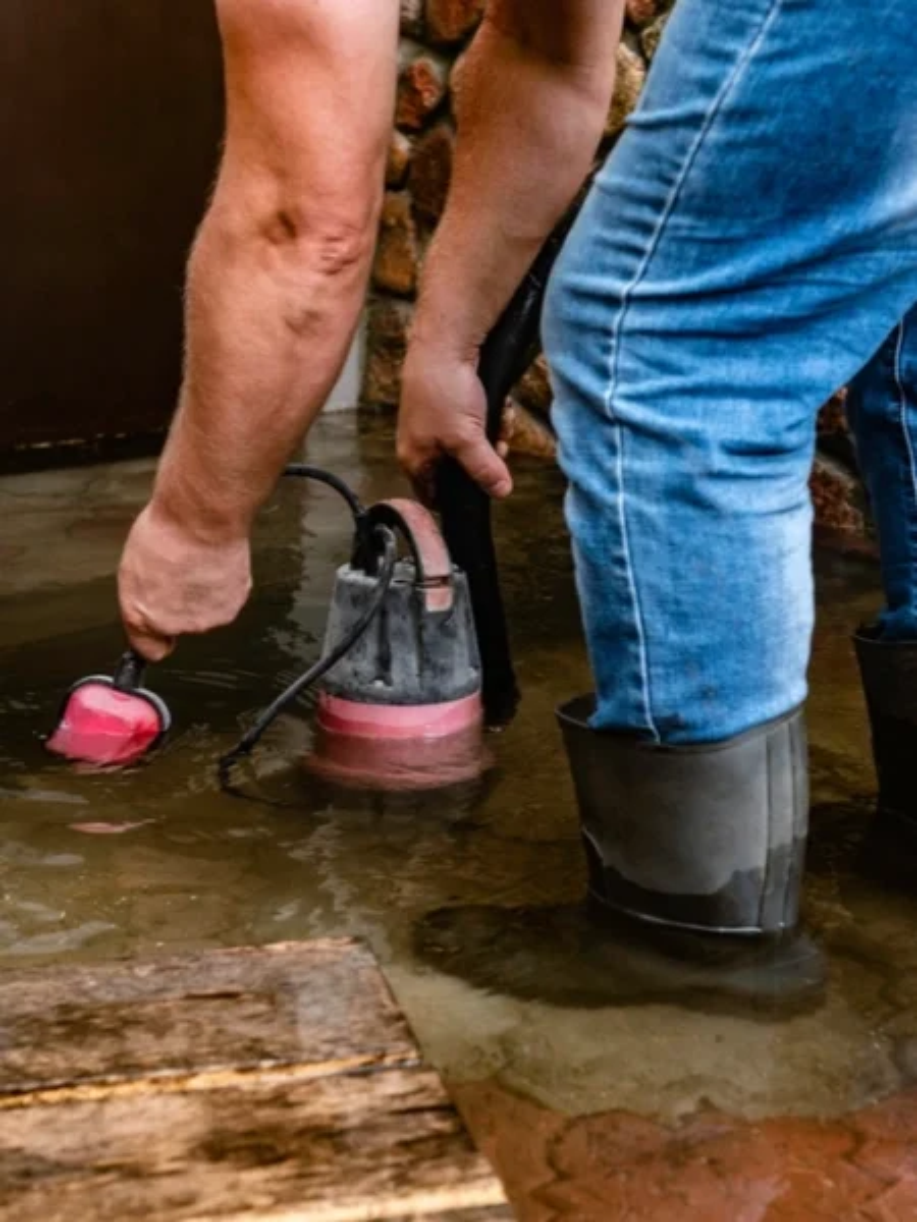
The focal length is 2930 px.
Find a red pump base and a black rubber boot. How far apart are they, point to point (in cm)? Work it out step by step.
Red pump base: pixel (398, 744), depth ≈ 275.6 cm
Black rubber boot: pixel (693, 825), depth ≈ 224.3 cm
Offset in the image plane ≈ 24.0 cm
Depth offset = 275.6 - 224.3 = 51.3 cm
Total distance = √(offset in the image plane² + depth offset²) = √(24.0² + 51.3²) = 56.6 cm
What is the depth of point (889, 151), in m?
2.069
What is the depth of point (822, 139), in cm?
205.8
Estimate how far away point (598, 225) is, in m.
2.162
